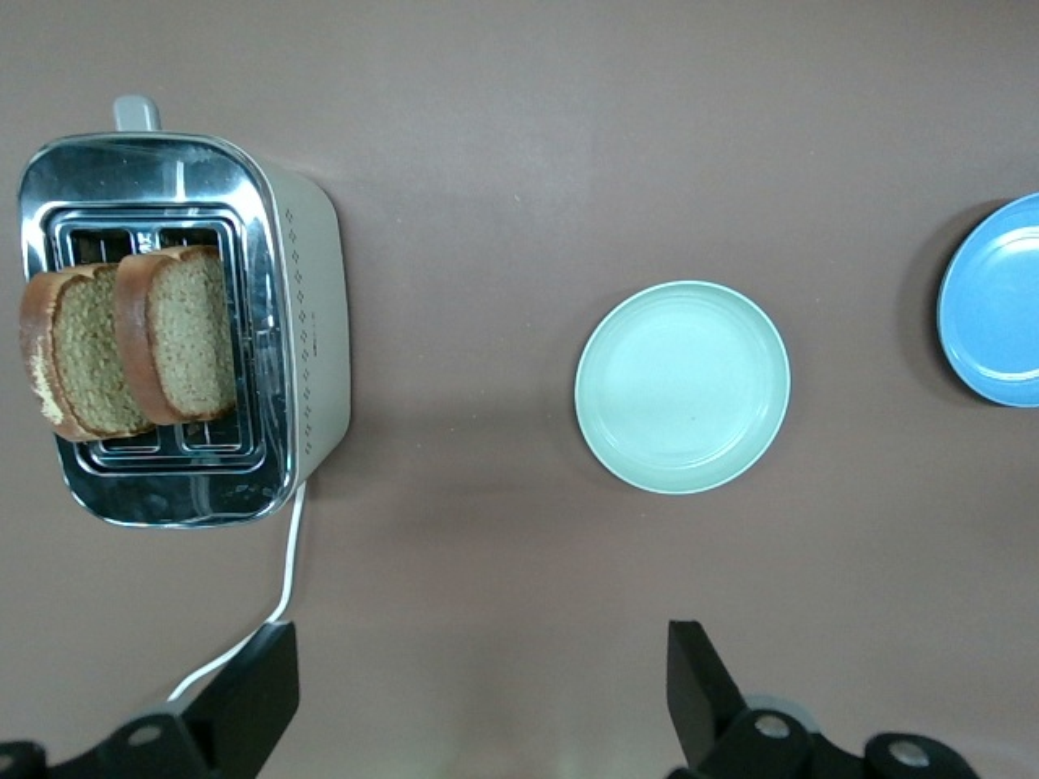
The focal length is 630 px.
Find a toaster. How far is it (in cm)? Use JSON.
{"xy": [138, 187], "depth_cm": 36.4}
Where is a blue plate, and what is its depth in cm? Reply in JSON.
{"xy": [991, 288], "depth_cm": 57.6}
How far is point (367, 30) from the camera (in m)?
0.52
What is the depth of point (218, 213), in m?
0.37
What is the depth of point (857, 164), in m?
0.56
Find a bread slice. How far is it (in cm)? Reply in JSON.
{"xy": [171, 299], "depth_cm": 35.9}
